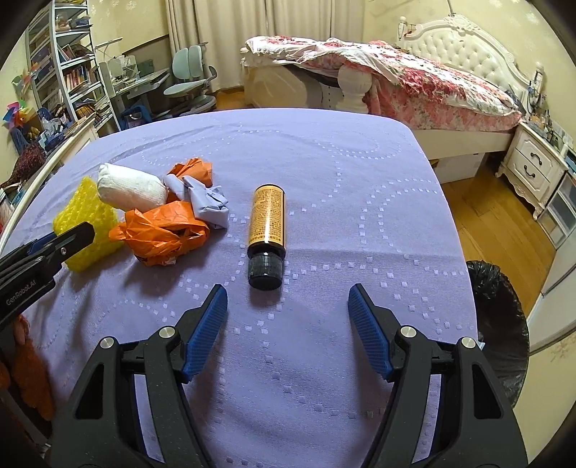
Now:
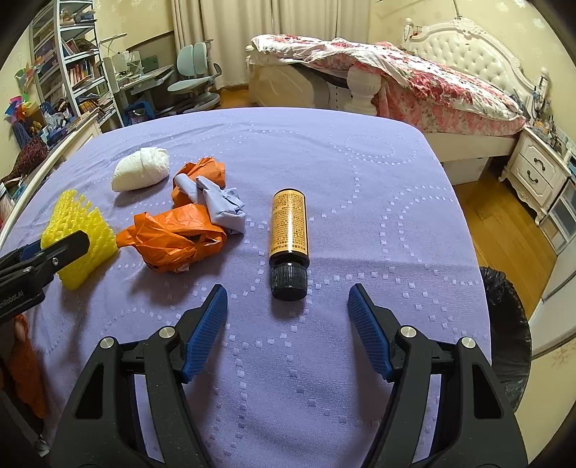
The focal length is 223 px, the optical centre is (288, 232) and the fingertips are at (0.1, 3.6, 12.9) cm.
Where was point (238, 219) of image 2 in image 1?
[220, 214]
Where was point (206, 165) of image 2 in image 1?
[194, 165]
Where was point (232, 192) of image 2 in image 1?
[217, 190]
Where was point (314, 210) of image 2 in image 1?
[294, 205]
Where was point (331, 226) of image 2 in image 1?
[310, 219]
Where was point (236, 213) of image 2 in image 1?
[219, 209]
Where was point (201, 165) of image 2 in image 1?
[190, 166]
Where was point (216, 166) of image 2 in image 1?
[203, 166]
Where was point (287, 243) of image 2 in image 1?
[263, 234]
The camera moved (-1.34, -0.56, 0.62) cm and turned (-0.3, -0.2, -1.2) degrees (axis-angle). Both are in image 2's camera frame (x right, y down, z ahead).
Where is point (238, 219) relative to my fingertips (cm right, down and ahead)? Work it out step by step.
In image 1: (220, 214)
Lens distortion: too large to triangulate
Estimated depth ~ 14.1 cm
Right of the camera = (x - centre x) * depth / focal length = (238 - 288) * 14.1 / 223 = -3.2 cm
Down from the camera = (y - centre y) * depth / focal length = (219 - 232) * 14.1 / 223 = -0.8 cm
Offset = (right, down, depth) - fingertips = (-3.2, -0.8, 14.1) - (0.1, 3.6, 12.9) = (-3.3, -4.4, 1.2) cm
Between the fingers? no
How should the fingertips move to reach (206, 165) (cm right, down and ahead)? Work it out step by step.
In image 1: (194, 165)
Lens distortion: too large to triangulate
Estimated depth ~ 18.4 cm
Right of the camera ~ -7.4 cm
Down from the camera ~ -6.1 cm
Offset = (right, down, depth) - fingertips = (-7.4, -6.1, 18.4) - (0.1, 3.6, 12.9) = (-7.5, -9.7, 5.5) cm
Between the fingers? no
